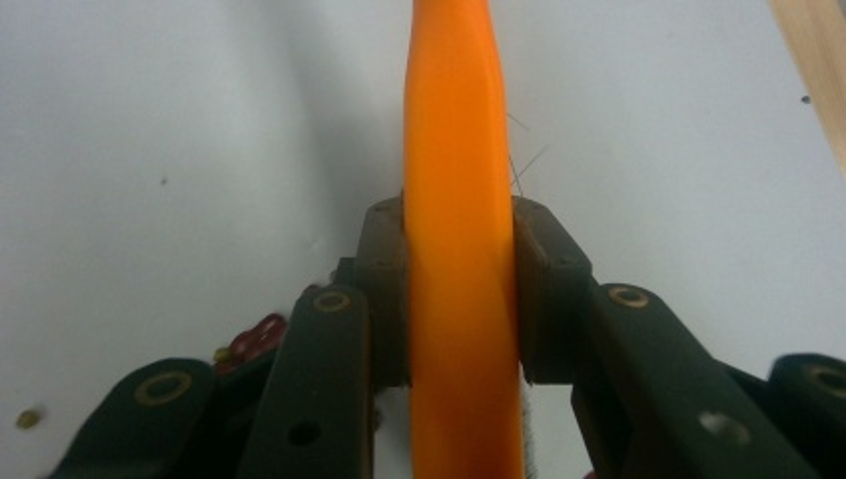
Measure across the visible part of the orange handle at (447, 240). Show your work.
Physical size: about 2.0 cm
Edges: (407, 242), (511, 237)
Size in pixels = sqrt((511 - 407)^2 + (242 - 237)^2) = 104 px
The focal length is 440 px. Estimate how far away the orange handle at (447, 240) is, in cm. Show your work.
Distance from the camera = focal length * physical size / size in pixels = 440 * 2.0 / 104 = 8.5 cm
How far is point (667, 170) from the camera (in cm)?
18.6
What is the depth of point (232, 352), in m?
0.124
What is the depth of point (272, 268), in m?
0.132
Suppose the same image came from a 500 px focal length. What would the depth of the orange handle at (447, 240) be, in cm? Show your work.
Distance from the camera = focal length * physical size / size in pixels = 500 * 2.0 / 104 = 9.6 cm
